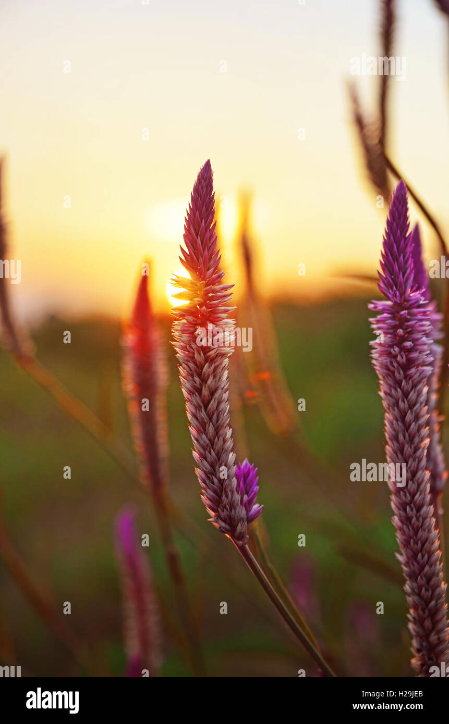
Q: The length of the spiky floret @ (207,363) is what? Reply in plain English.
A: The overall length of the spiky floret @ (207,363) works out to 8.2 centimetres.
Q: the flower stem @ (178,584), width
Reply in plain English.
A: A grasp on the flower stem @ (178,584) requires a jaw opening of about 0.5 centimetres.
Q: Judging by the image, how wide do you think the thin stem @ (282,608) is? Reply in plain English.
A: Edge to edge, the thin stem @ (282,608) spans 0.2 centimetres.
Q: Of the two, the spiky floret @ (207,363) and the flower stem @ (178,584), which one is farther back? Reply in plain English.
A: Depth comparison of the spiky floret @ (207,363) and the flower stem @ (178,584): the farther is the flower stem.
